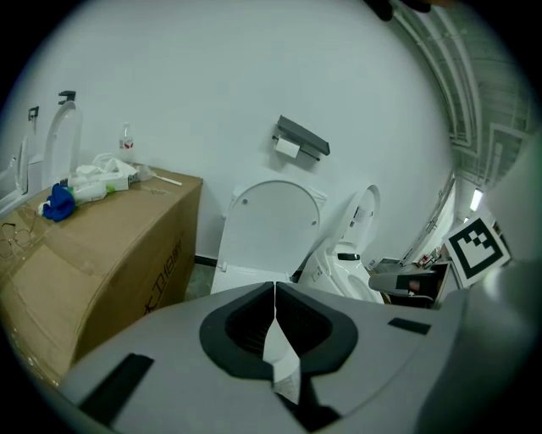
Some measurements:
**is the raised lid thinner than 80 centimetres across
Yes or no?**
yes

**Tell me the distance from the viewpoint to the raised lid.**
46.2 centimetres

